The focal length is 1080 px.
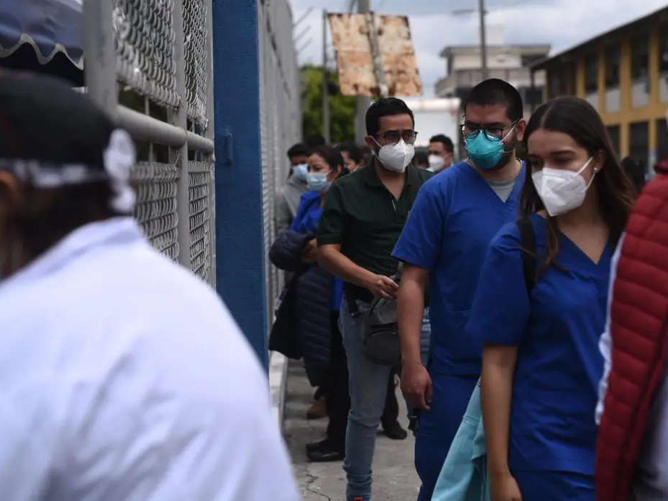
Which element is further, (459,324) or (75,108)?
(459,324)

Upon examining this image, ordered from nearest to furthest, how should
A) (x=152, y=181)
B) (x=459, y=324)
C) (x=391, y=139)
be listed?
(x=152, y=181) < (x=459, y=324) < (x=391, y=139)

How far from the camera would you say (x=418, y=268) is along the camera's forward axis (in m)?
4.48

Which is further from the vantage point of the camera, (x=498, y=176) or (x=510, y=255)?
(x=498, y=176)

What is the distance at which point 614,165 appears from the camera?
11.0ft

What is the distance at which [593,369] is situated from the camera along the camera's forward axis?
3154 mm

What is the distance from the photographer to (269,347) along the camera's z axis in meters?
7.80

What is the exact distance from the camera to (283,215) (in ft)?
33.7

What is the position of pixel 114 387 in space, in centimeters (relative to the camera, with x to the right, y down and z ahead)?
(-29, 18, 144)

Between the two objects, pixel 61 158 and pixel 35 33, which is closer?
pixel 61 158

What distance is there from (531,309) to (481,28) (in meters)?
43.0

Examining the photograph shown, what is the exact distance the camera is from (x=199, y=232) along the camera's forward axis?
4445mm

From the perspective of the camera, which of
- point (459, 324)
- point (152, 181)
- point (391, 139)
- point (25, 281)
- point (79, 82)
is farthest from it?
point (79, 82)

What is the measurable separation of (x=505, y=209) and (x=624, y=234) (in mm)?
1894

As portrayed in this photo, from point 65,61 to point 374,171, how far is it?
8.57ft

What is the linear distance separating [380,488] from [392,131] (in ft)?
7.64

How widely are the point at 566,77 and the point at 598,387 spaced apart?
48.6m

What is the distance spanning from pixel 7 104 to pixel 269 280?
8.25 metres

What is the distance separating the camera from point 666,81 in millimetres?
2495

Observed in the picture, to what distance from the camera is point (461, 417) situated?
4345 millimetres

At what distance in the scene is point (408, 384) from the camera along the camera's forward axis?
4470mm

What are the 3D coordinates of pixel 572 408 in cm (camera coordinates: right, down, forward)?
(71, 47, 319)

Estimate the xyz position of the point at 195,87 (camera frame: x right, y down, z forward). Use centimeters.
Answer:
(-54, -64, 425)
